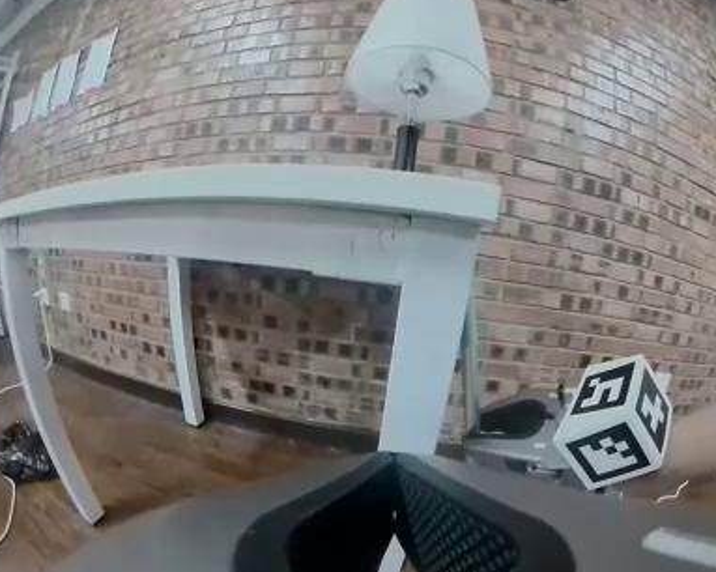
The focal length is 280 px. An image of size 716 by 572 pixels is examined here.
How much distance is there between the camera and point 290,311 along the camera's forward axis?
86.3cm

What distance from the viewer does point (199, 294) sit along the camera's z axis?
90.7 centimetres

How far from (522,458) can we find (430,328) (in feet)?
0.535

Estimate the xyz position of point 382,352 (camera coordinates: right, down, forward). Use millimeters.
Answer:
(72, 202, 836)

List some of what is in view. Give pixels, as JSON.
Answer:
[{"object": "lamp", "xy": [421, 47]}]

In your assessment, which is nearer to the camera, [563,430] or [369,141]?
[563,430]

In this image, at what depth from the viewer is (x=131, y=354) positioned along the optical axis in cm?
101.0

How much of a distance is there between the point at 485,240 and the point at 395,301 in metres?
0.314

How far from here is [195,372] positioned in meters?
0.911

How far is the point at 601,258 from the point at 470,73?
28.67 inches

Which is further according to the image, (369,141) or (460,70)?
(369,141)

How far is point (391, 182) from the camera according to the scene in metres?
0.168

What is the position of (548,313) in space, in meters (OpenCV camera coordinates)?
(0.578, 0.073, 0.739)

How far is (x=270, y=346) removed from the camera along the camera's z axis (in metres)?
0.892

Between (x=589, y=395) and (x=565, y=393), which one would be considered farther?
(x=565, y=393)

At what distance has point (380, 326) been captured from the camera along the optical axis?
825 mm

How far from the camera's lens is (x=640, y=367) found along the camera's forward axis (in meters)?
0.148

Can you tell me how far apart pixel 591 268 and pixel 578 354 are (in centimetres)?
28.4
